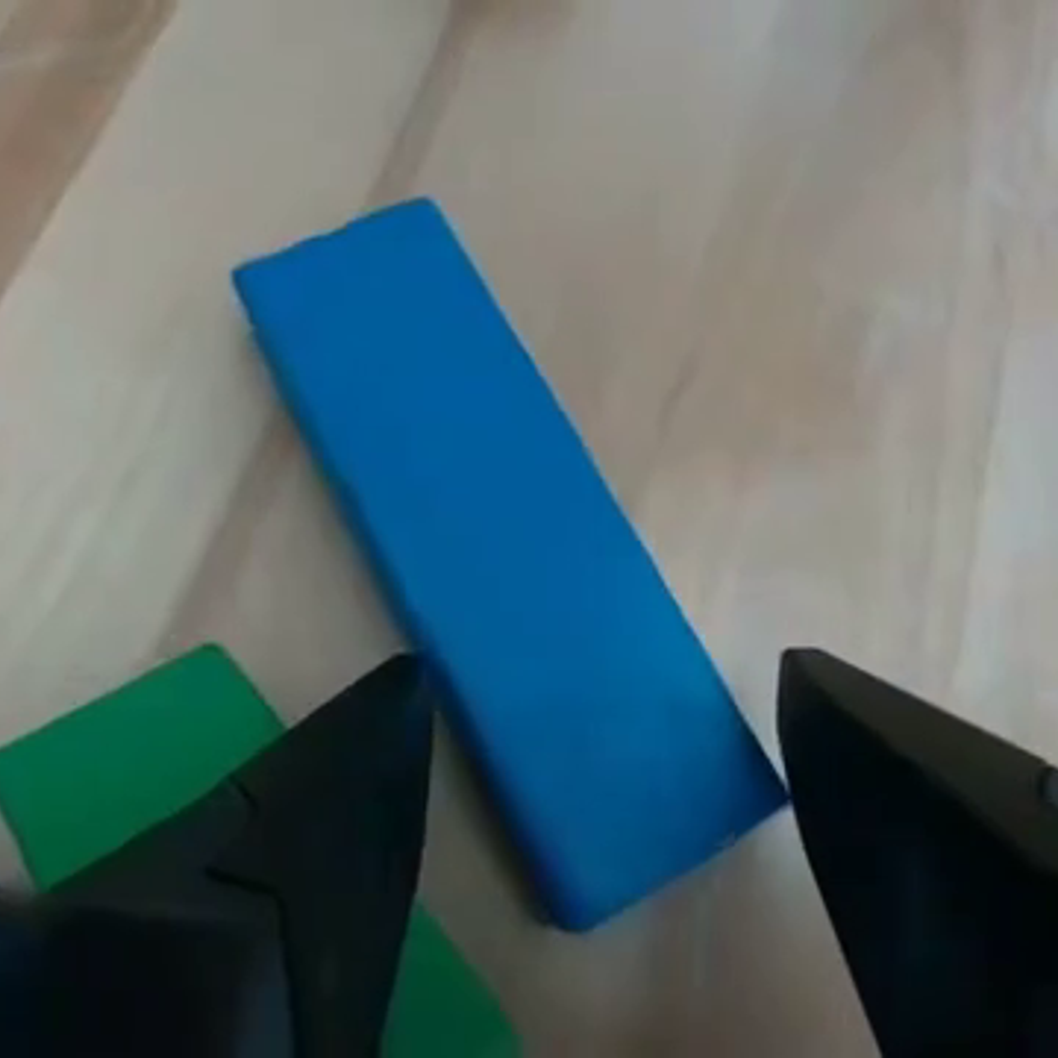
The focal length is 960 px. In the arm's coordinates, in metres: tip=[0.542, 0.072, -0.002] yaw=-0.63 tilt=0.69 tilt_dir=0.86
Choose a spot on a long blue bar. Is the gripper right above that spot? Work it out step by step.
Long blue bar: at (501, 624)
Going straight down, the gripper lands at: (598, 691)
Offset right in the picture ≈ -0.012 m
Offset up in the picture ≈ 0.003 m
Picture right, in the arm's axes = (cos(yaw), sin(yaw)) = (cos(-0.63), sin(-0.63)) = (0.808, -0.589)
Picture up, in the arm's axes = (-sin(yaw), cos(yaw)) = (0.589, 0.808)
Move = offset right × picture right + offset up × picture up = -0.012 × (0.808, -0.589) + 0.003 × (0.589, 0.808) = (-0.008, 0.009) m
Goal = tip + move = (0.542, 0.072) + (-0.008, 0.009) = (0.534, 0.081) m
Distance to move = √((-0.008)² + 0.009²) = 0.012 m
Lined up (within 0.02 m)? 0.012 < 0.02, so yes
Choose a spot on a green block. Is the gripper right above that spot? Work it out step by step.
Green block: at (133, 780)
Going straight down, the gripper lands at: (598, 691)
Offset right in the picture ≈ -0.045 m
Offset up in the picture ≈ -0.012 m
Picture right, in the arm's axes = (cos(yaw), sin(yaw)) = (cos(-0.63), sin(-0.63)) = (0.808, -0.589)
Picture up, in the arm's axes = (-sin(yaw), cos(yaw)) = (0.589, 0.808)
Move = offset right × picture right + offset up × picture up = -0.045 × (0.808, -0.589) + (-0.012) × (0.589, 0.808) = (-0.043, 0.017) m
Goal = tip + move = (0.542, 0.072) + (-0.043, 0.017) = (0.499, 0.089) m
Distance to move = √((-0.043)² + 0.017²) = 0.046 m
Lined up (within 0.02 m)? 0.046 ≥ 0.02, so no
